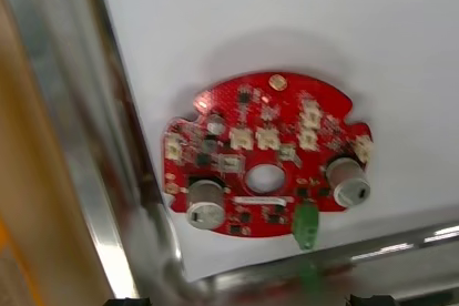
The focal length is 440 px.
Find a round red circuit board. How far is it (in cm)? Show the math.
Location: (247, 145)
Edge pixels: (163, 135), (363, 173)
Size in pixels = √((363 - 163)² + (173 - 135)²) = 204 px
True size ≈ 8.7 cm
Distance from the camera = focal length × true size / size in pixels = 440 × 8.7 / 204 = 18.8 cm
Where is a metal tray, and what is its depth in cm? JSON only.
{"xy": [103, 251], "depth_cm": 17.7}
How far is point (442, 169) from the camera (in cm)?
21.3
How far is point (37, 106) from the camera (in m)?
0.182
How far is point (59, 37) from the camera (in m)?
0.149
